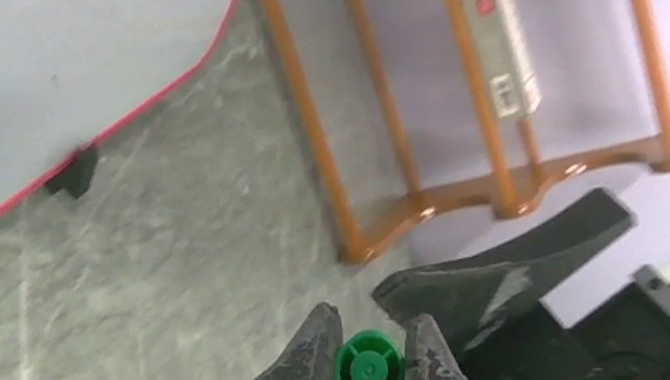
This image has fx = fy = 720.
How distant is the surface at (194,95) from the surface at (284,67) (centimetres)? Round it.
That's roughly 13 cm.
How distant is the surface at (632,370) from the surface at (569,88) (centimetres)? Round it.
That's roughly 51 cm.
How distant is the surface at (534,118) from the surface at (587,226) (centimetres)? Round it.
That's roughly 50 cm.
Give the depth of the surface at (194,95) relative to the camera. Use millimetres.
Maybe 523 mm.
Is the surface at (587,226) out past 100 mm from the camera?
Yes
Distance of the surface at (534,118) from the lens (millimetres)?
Maybe 751 mm.
